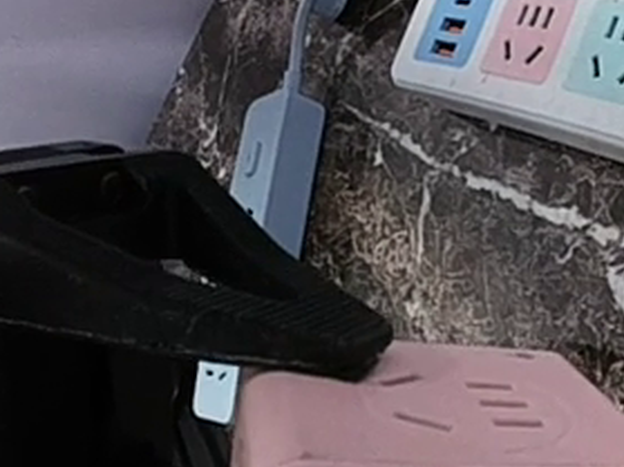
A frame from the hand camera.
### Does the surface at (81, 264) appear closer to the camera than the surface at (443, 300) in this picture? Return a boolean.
True

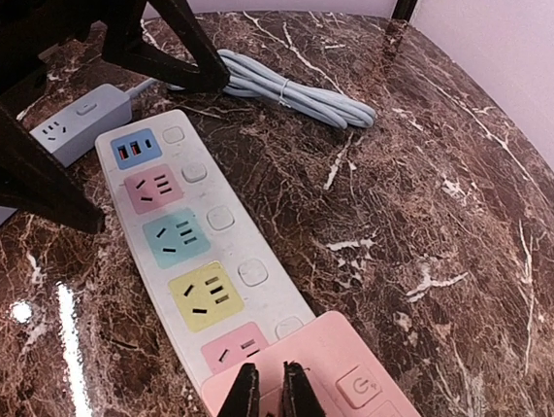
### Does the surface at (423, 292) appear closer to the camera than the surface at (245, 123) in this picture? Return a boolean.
True

